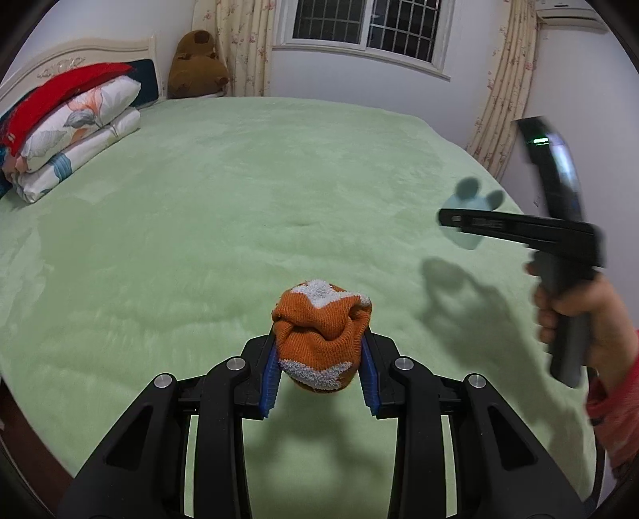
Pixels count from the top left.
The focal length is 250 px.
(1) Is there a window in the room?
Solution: Yes, there is
(2) Tell me the distance from the viewpoint to the brown plush toy at pixel (198, 66).
Solution: It's roughly 134.3 centimetres from the lens.
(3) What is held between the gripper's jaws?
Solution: A rolled-up orange and white knitted item
(4) What's the camera depth reading for the spot at (308, 127)?
Solution: Maybe 73.7 centimetres.
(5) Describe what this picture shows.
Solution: A gripper holds a bundled orange and white knitted item over a bed with a light green cover, while a person's hand on the right holds another black device, with folded bedding and a brown plush toy at the far end.
(6) Depth order question: does the spot at (258, 255) come after the spot at pixel (469, 200) going away from the camera?
Solution: Yep.
(7) What is the distance between the camera and the green bed at pixel (200, 224)?
Solution: Somewhere near 32.1 centimetres.
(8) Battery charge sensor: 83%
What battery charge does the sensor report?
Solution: 83%
